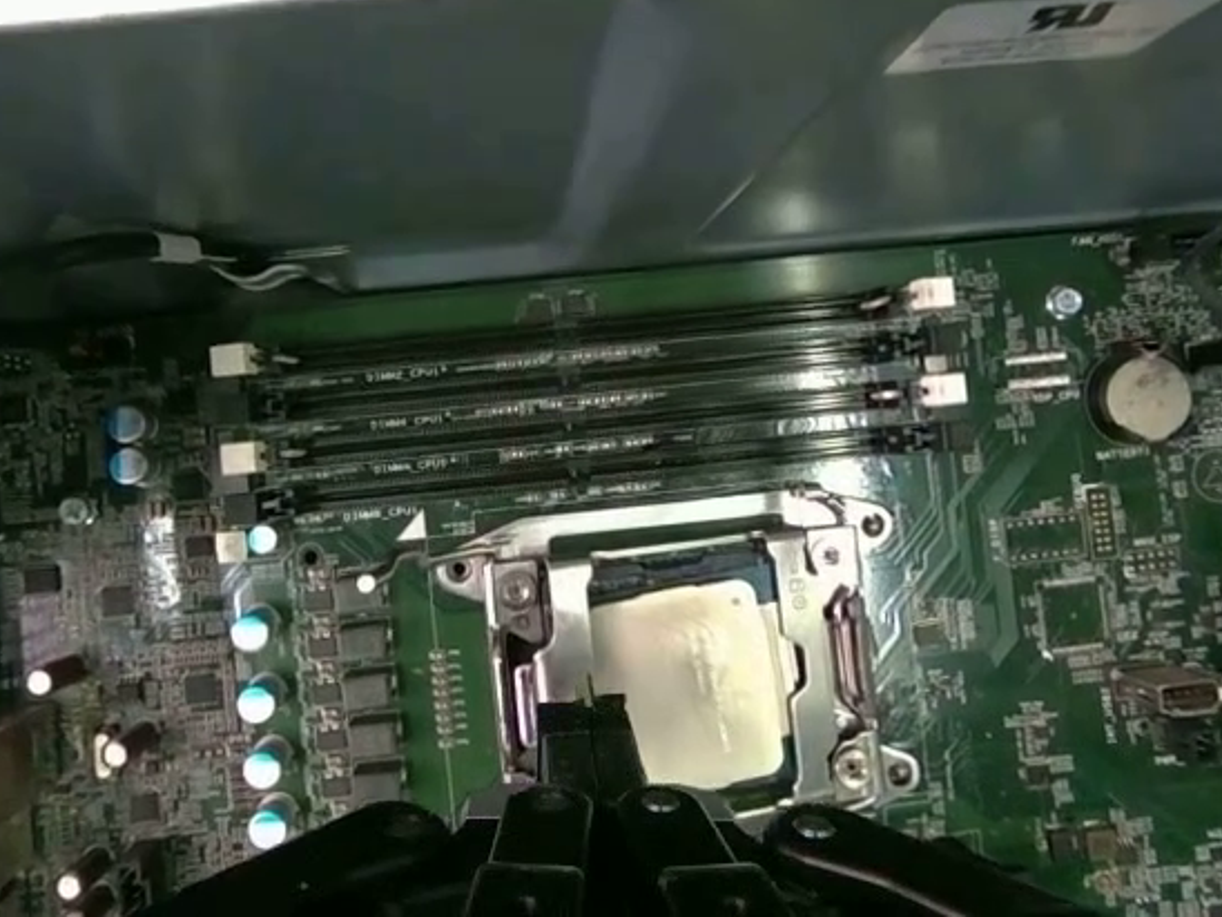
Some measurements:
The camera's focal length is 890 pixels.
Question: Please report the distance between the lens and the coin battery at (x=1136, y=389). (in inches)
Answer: Maybe 7.9 in.

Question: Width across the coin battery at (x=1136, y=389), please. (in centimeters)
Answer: Just about 2.3 cm.

